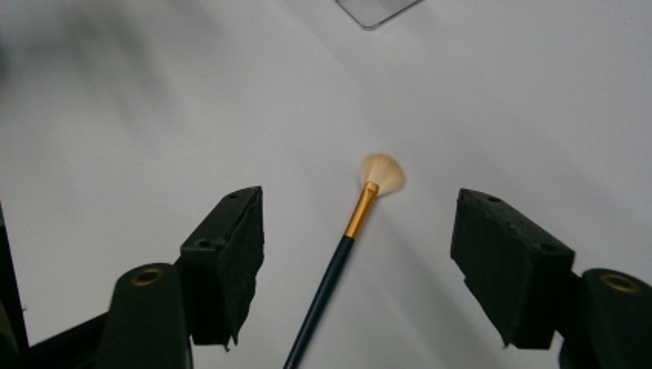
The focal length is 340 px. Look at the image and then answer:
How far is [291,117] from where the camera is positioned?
23.3cm

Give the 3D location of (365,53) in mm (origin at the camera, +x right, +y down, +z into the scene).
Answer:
(29, -96, 244)

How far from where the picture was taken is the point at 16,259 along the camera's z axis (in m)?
0.23

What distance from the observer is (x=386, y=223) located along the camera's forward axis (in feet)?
0.63

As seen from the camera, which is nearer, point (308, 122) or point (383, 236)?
point (383, 236)

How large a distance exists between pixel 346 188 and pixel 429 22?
0.14 meters

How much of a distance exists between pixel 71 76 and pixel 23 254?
0.519ft

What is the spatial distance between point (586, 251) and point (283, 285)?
0.16 meters

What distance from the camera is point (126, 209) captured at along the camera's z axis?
0.745 ft

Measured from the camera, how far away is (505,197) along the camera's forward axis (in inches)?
7.28

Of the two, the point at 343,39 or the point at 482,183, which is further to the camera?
the point at 343,39

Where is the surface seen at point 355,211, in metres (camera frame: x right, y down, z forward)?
(0.017, 0.015, 0.191)

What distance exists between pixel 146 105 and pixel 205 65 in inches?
2.19

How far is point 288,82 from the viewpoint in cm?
24.6

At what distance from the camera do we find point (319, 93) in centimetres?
23.7

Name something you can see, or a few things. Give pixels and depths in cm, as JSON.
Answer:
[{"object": "handle", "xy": [328, 286], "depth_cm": 17.9}]

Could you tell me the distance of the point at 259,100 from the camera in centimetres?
24.4

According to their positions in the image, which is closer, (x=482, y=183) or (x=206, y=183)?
(x=482, y=183)
